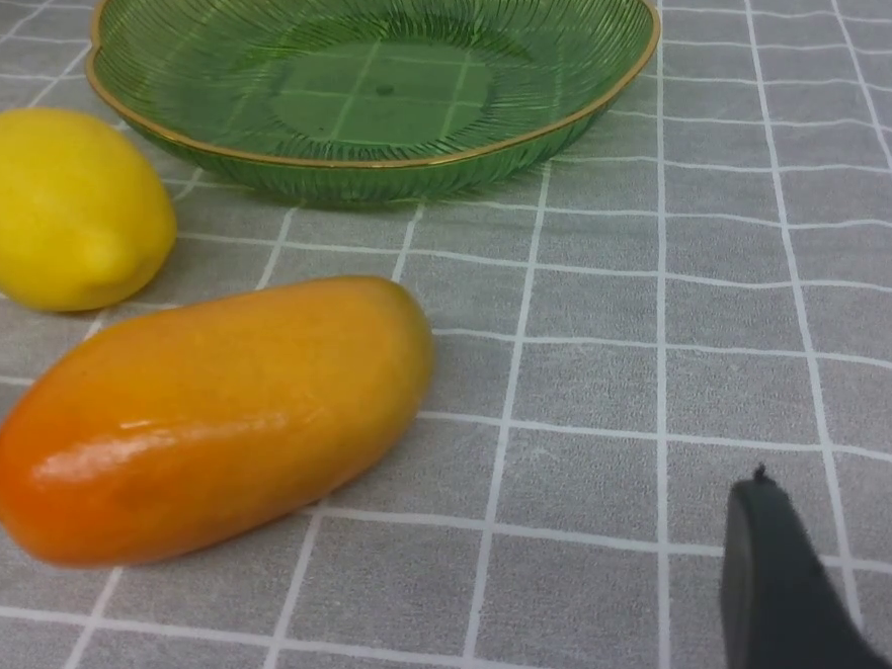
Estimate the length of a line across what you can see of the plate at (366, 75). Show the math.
Actual span: about 21.8 cm
Edge pixels: (88, 75), (636, 75)
Apparent span = 636 - 88 = 548 px
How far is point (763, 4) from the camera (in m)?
0.508
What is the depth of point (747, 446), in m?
0.280
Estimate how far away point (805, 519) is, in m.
0.260
